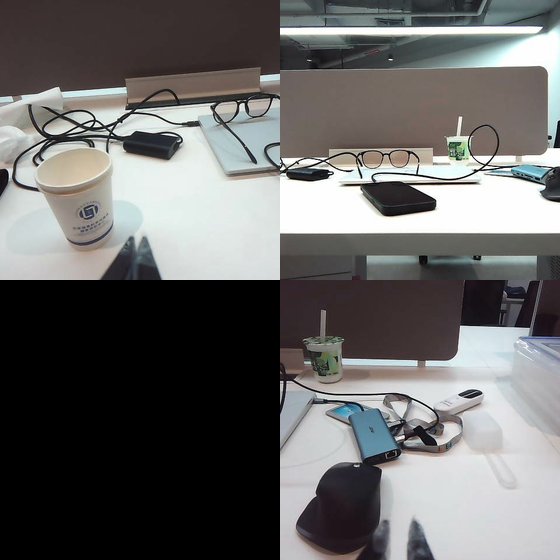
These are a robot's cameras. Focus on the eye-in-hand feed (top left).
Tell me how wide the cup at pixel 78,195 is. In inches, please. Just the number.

2.5

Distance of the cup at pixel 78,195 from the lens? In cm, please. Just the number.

24.8

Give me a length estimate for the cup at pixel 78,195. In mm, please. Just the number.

105

